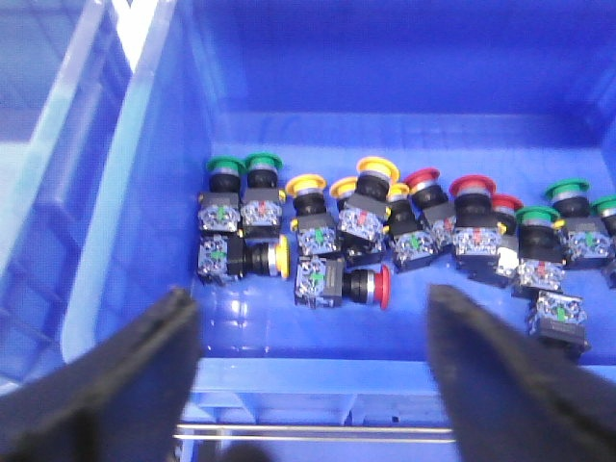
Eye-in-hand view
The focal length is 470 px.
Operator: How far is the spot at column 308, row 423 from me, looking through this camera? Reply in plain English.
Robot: I'd say 347 millimetres.
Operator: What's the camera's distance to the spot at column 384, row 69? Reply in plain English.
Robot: 458 millimetres, roughly.
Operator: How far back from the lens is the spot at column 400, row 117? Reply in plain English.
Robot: 508 millimetres from the camera.
